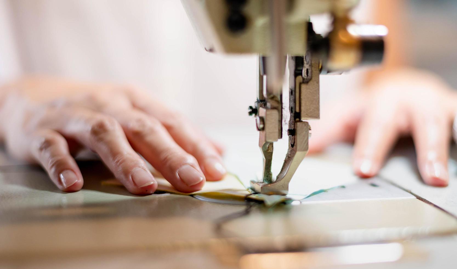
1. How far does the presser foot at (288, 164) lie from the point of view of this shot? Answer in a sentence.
The presser foot at (288, 164) is at a depth of 228 millimetres.
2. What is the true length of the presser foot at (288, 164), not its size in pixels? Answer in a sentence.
Along its longest axis, the presser foot at (288, 164) measures 33 millimetres.
